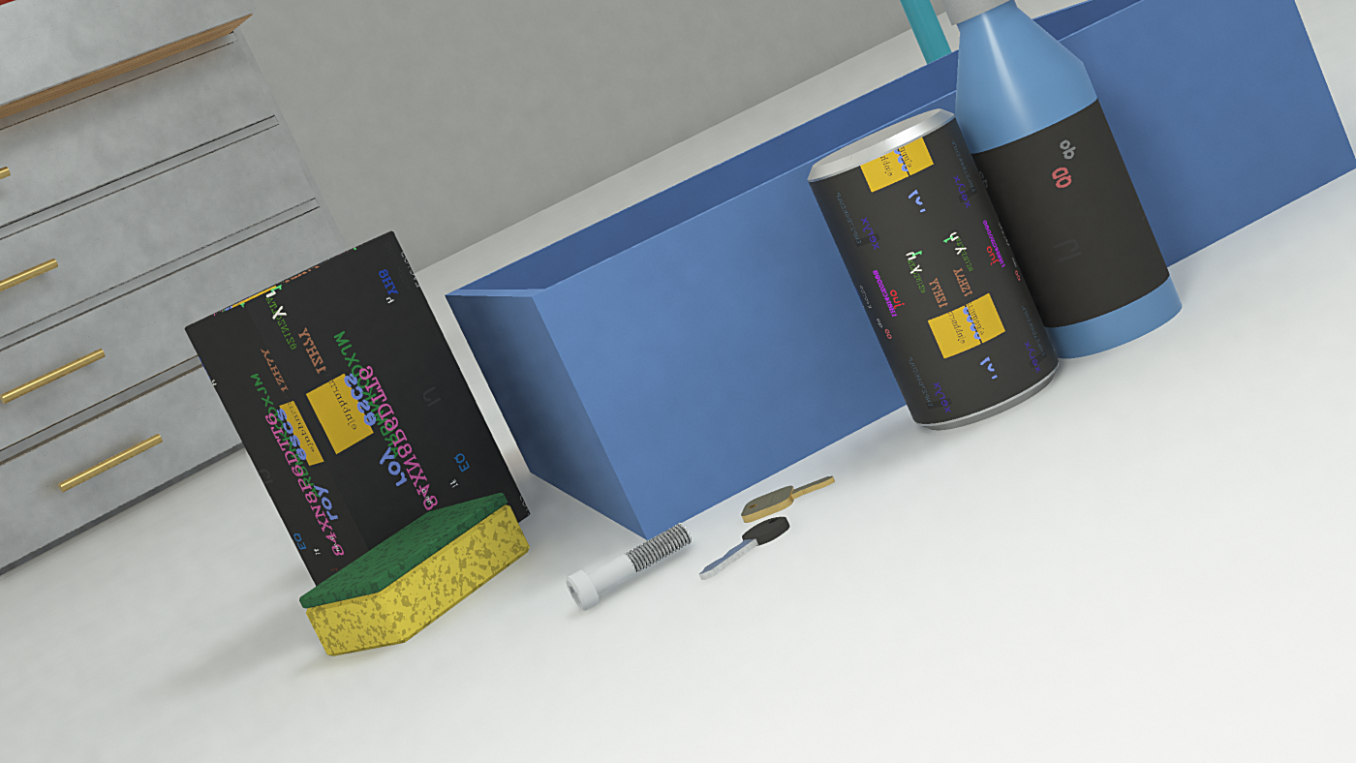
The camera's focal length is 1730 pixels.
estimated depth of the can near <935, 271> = 69.7 centimetres
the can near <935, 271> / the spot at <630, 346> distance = 14.4 centimetres
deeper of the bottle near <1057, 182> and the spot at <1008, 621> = the bottle near <1057, 182>
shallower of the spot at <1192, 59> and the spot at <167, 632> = the spot at <1192, 59>
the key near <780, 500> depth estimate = 72.1 centimetres
